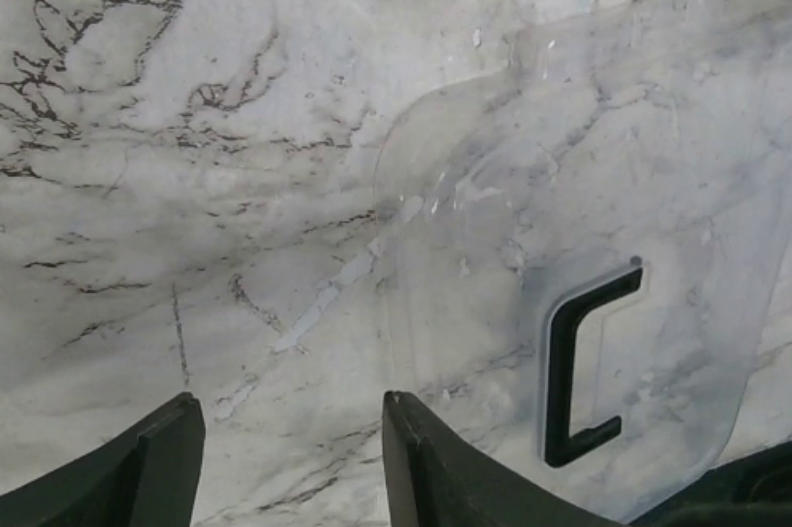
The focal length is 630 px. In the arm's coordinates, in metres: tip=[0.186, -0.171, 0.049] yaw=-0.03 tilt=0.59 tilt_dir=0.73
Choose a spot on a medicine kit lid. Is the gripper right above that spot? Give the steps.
Medicine kit lid: at (587, 206)
Where the gripper would land: (237, 335)
Error right in the image ≈ 0.130 m
Error up in the image ≈ 0.021 m
Image right, in the arm's axes = (cos(yaw), sin(yaw)) = (cos(-0.03), sin(-0.03)) = (1.000, -0.030)
Image up, in the arm's axes = (-sin(yaw), cos(yaw)) = (0.030, 1.000)
Move = error right × image right + error up × image up = 0.130 × (1.000, -0.030) + 0.021 × (0.030, 1.000) = (0.131, 0.017) m
New position = tip + move = (0.186, -0.171) + (0.131, 0.017) = (0.317, -0.154) m
Distance to move = √(0.131² + 0.017²) = 0.132 m
Lined up (within 0.02 m)? 0.132 ≥ 0.02, so no
